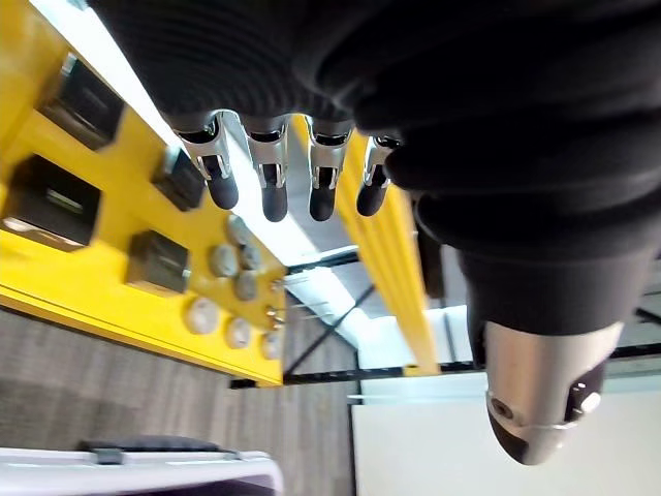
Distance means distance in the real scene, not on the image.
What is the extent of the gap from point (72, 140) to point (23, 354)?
0.43 metres

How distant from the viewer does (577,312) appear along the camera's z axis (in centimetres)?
7.0

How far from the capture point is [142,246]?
1.984 feet

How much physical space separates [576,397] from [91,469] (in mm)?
294

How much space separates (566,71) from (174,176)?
0.76 m

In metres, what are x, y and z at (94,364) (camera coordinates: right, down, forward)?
(-0.553, 0.245, 0.738)

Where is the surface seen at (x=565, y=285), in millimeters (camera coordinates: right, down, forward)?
(49, 5, 64)

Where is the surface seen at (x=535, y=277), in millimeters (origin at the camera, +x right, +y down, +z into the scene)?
(44, 4, 67)

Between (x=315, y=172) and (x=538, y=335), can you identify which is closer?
(x=538, y=335)

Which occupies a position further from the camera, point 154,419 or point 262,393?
point 262,393

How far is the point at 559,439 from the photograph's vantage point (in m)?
0.12

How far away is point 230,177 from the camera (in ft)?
0.49

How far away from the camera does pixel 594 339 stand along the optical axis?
78mm

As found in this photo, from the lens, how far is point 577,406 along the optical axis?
0.350 feet

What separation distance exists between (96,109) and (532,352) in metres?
0.71

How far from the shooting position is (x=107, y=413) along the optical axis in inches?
29.57

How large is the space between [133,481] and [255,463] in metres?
0.20

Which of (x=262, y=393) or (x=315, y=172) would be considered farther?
(x=262, y=393)

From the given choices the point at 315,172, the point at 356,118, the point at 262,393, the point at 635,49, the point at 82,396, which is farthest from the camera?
the point at 262,393

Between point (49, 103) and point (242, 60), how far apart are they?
637mm

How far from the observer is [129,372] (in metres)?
0.82

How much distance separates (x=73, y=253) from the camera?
1.680 feet

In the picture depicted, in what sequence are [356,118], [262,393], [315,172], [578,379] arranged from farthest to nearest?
[262,393], [315,172], [578,379], [356,118]
